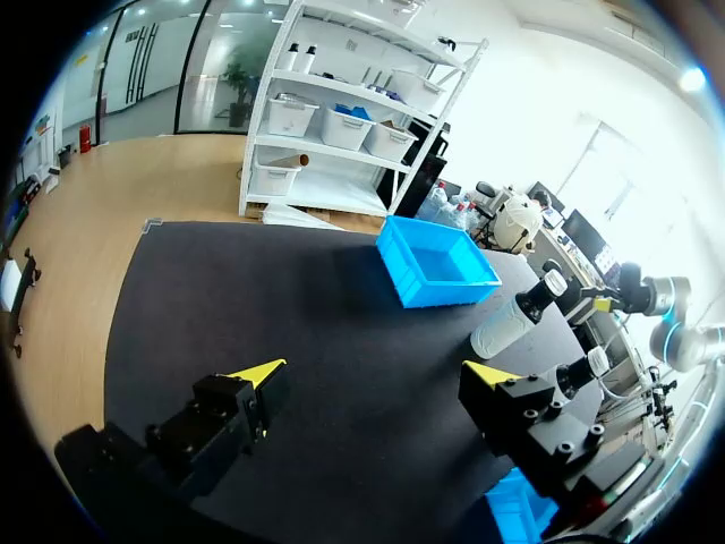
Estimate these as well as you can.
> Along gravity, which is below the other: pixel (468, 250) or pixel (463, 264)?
pixel (463, 264)
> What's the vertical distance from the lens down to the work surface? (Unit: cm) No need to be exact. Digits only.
28
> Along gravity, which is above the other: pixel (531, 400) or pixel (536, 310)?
pixel (531, 400)
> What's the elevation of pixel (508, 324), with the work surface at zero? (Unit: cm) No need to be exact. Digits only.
9
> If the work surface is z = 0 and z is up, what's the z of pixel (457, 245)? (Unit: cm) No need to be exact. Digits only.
4
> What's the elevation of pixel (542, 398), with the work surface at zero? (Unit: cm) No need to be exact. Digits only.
24
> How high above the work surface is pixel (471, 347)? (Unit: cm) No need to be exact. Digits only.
0
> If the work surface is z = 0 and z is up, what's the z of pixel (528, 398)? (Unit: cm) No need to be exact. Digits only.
24
